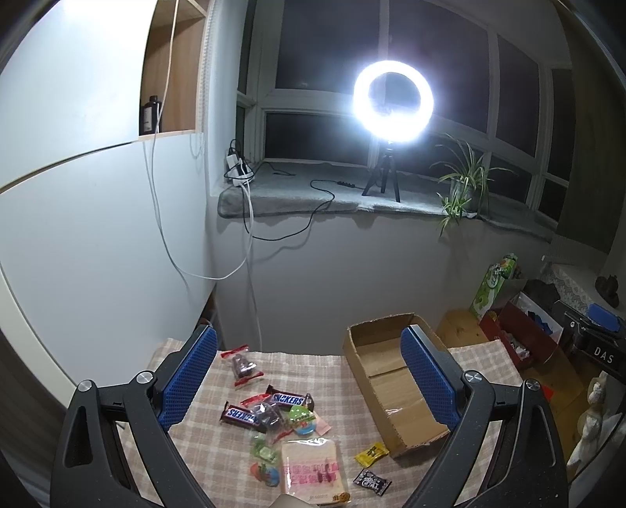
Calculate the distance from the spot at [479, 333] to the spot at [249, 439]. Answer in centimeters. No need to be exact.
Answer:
97 centimeters.
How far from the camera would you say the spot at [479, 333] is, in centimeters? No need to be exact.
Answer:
81 centimeters.
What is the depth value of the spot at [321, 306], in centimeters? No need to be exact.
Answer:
89 centimeters.
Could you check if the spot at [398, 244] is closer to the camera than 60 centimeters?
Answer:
Nope.
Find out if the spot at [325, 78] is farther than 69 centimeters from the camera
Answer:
Yep.
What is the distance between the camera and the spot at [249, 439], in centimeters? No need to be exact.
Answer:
28 centimeters.
